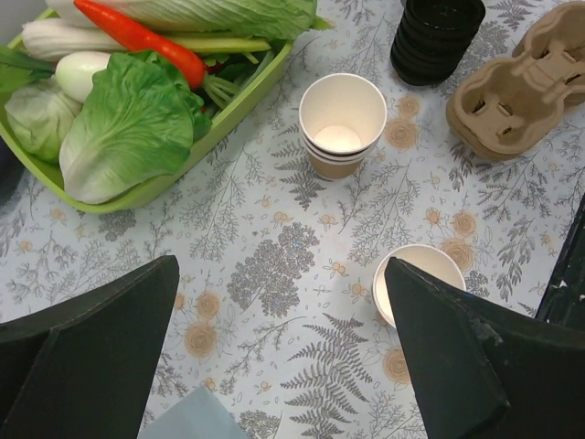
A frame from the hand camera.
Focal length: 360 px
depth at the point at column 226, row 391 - 418 mm
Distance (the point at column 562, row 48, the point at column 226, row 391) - 591 mm
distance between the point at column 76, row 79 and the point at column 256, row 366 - 377 mm
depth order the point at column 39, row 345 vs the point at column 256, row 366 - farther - the point at column 256, row 366
